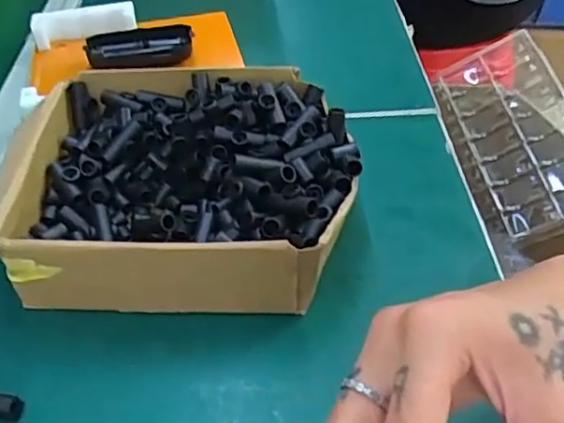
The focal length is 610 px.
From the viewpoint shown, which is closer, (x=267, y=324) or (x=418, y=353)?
(x=418, y=353)

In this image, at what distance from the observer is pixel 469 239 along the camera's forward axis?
48.2 centimetres

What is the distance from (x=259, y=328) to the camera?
41.5cm

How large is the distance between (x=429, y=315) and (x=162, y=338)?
23.4 centimetres

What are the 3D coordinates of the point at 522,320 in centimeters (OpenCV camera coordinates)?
(8.9, 4.0, 23.3)

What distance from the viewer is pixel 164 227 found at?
1.410ft

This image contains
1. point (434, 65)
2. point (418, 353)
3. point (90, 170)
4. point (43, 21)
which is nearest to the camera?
point (418, 353)

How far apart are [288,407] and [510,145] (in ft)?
1.770

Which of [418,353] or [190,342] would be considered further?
[190,342]

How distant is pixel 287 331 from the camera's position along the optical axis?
0.411m

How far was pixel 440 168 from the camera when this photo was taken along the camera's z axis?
53.2 cm

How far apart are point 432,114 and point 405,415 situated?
1.362 ft

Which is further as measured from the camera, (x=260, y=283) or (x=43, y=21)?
(x=43, y=21)

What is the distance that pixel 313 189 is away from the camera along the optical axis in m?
0.430

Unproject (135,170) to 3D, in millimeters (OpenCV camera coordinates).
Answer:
(-122, -34, 503)

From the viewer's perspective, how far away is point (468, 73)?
84.8 centimetres

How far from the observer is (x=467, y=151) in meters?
0.813

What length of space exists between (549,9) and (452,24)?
517 mm

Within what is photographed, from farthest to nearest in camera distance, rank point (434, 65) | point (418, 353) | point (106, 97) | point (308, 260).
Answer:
1. point (434, 65)
2. point (106, 97)
3. point (308, 260)
4. point (418, 353)

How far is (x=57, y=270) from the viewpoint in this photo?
390 millimetres

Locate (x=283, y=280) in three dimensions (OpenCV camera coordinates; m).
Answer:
(0.001, 0.043, 0.386)

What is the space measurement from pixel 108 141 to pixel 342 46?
11.85 inches

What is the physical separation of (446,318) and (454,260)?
24.9 cm
